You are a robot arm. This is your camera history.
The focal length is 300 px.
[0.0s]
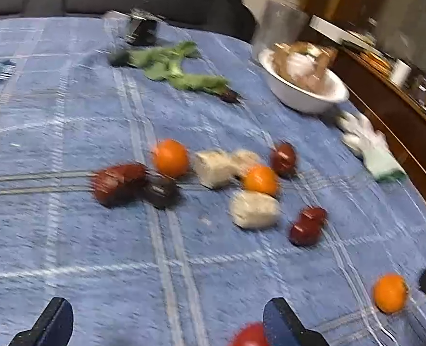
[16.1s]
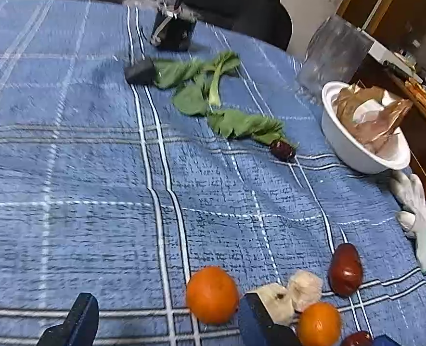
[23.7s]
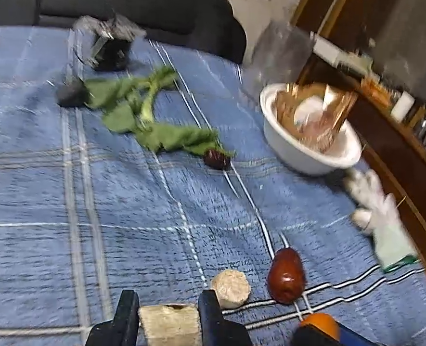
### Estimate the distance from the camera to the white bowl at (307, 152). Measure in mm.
approx. 320 mm

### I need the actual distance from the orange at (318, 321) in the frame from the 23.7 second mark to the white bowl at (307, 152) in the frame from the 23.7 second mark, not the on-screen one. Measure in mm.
approx. 196 mm

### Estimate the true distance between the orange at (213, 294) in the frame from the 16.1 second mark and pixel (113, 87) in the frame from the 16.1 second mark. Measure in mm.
approx. 226 mm

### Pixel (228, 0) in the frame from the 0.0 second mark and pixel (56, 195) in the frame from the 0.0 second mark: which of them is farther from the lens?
pixel (228, 0) in the frame from the 0.0 second mark

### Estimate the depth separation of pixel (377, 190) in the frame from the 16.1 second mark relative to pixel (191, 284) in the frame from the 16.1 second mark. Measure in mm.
approx. 187 mm

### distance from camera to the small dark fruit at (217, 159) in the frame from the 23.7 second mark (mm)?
approx. 294 mm

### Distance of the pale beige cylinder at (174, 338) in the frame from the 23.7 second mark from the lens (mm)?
approx. 102 mm

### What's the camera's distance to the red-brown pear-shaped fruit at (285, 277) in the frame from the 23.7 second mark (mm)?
approx. 197 mm

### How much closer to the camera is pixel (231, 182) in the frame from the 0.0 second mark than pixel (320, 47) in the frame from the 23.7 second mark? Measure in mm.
682 mm

